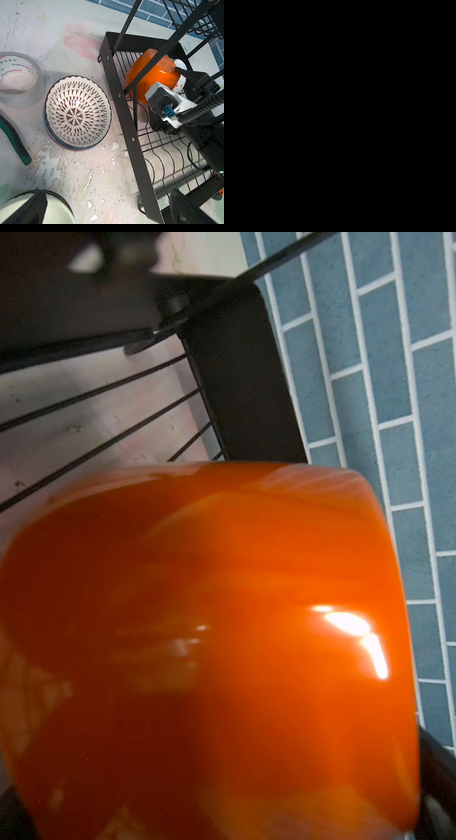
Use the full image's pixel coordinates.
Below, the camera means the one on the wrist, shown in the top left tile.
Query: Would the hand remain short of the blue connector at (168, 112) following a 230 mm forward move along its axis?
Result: no
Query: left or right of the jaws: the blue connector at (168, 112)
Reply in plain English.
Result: To center on the blue connector at (168, 112), the arm must translate right.
